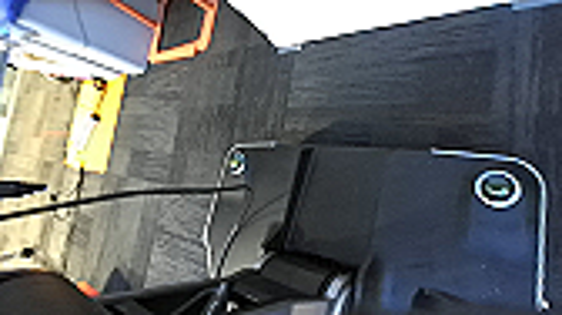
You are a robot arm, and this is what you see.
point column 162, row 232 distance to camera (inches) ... 51
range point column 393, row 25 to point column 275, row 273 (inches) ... 31
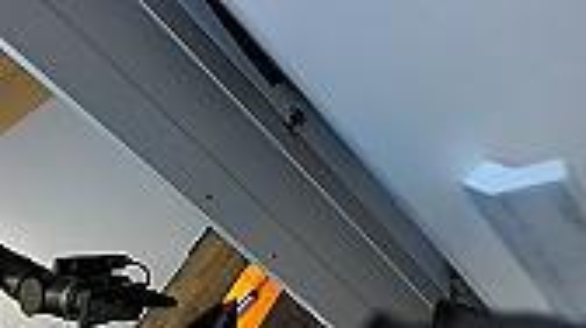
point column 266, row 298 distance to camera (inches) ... 76
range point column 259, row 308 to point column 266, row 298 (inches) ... 3
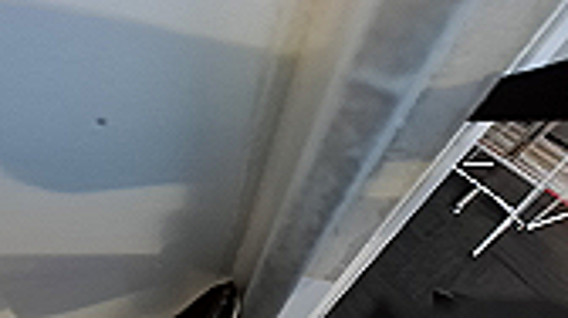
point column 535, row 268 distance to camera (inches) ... 59
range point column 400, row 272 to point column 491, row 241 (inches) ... 25
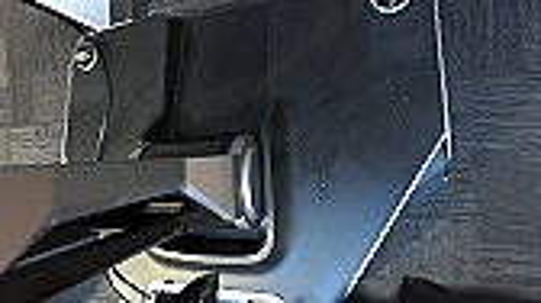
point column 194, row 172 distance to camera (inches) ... 10
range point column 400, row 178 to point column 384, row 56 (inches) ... 6
